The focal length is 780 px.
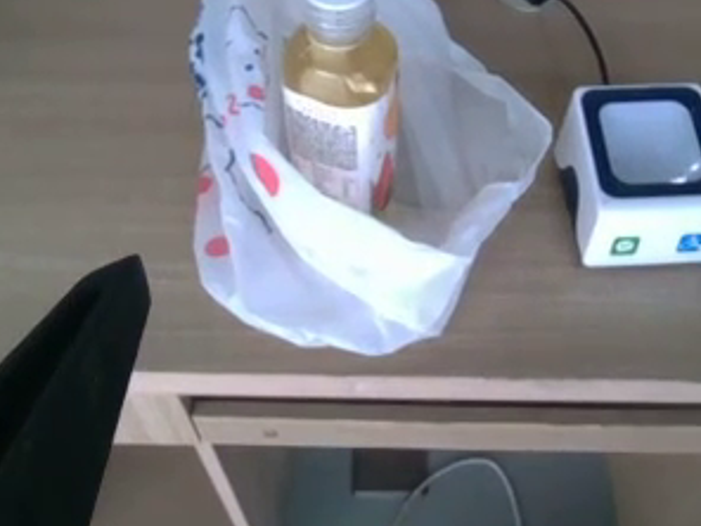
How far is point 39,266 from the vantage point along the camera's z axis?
481mm

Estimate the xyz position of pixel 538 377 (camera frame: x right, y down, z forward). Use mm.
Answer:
(101, 63, 425)

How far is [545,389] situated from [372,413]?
0.115 metres

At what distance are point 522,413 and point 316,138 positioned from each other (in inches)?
8.38

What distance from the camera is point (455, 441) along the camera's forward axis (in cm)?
52.3

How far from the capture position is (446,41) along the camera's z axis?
53.0 centimetres

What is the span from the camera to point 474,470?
106.6 cm

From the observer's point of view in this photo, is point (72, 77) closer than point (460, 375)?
No

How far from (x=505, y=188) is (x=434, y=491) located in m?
0.709

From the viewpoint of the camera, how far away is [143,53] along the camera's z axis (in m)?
0.601

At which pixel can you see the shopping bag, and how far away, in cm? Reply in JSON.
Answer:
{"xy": [325, 276], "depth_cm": 42.2}

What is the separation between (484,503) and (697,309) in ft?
2.122

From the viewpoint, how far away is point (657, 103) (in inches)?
18.82

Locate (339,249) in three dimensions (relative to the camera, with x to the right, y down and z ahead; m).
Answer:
(-0.006, -0.005, 0.394)

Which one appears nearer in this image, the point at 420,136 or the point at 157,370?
the point at 157,370

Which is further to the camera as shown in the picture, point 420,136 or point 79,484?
point 420,136

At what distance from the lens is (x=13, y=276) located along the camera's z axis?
0.476 m

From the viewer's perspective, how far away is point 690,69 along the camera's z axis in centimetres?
58.4
